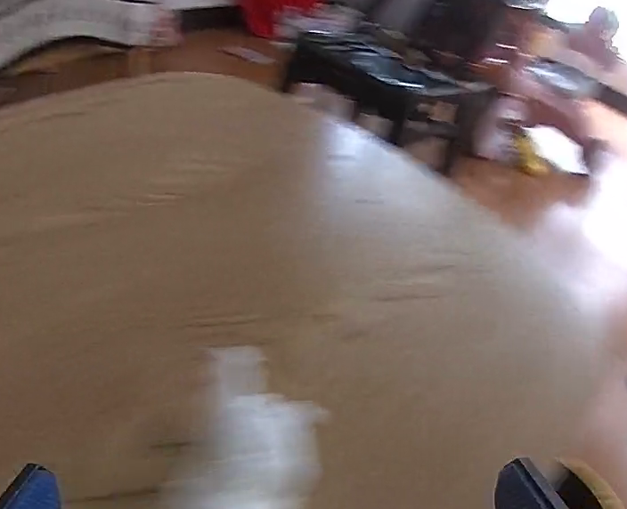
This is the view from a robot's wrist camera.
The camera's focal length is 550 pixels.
(1) From the camera, how far is the point at column 622, row 134? Answer in centimetres.
Solution: 256.2
(2) Tell me how far into the scene the point at column 469, row 456 sits, measured from the camera. Answer in centimetres.
Solution: 25.5
(3) does the camera sit more than 100 cm from the point at column 538, row 131
(yes/no)
Solution: Yes.
(4) If you stretched a string from the point at column 614, row 358 straight to the point at column 274, row 108, how long would it be? Answer in centimetres.
Solution: 38.3
(5) Which of these two is further from the camera: the point at column 98, row 70, the point at column 274, row 108?
Solution: point at column 98, row 70
(6) Work out how far the point at column 522, row 328 is from the camera's viewpoint. Answer in centimetres.
Solution: 34.4
(7) Report the depth value at the point at column 614, row 358. Answer in centimetres.
Solution: 34.4
